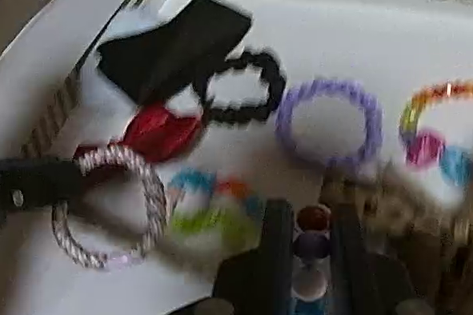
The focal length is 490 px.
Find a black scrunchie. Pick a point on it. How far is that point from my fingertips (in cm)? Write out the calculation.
Where the fingertips would meet: pixel (307, 224), depth ≈ 12.9 cm
Black scrunchie: pixel (251, 60), depth ≈ 34.4 cm
Forward = object depth - fingertip depth = 34.4 - 12.9 = 21.5 cm
Right of the fingertips ≈ -3.7 cm
Down from the fingertips ≈ -5.7 cm
Distance = sqrt(forward^2 + right^2 + down^2) = sqrt(21.5^2 + (-3.7)^2 + (-5.7)^2) = 22.5 cm
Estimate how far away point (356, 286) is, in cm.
8.8
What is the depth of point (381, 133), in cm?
29.0
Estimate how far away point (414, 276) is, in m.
0.210
